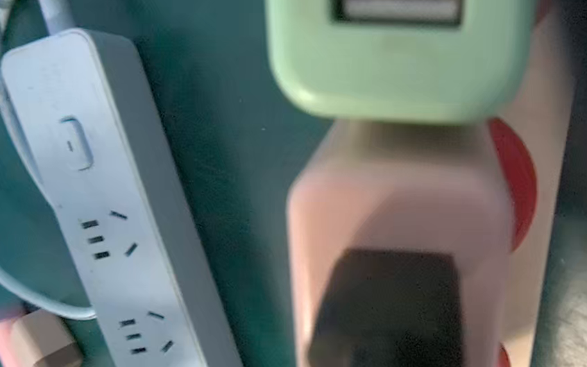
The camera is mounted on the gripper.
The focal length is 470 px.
Check which of the spot at 192,272 and the spot at 550,361 is farther from the camera. Answer in a sentence. The spot at 192,272 is further away.
From where this photo was taken, how far away is the spot at 159,10 in centimetres? Answer in a sentence. I'd estimate 20.2 cm.
What depth would a depth sensor at the camera report for the spot at 36,137 in centimetres? Answer in a sentence. It's about 21.3 cm away.
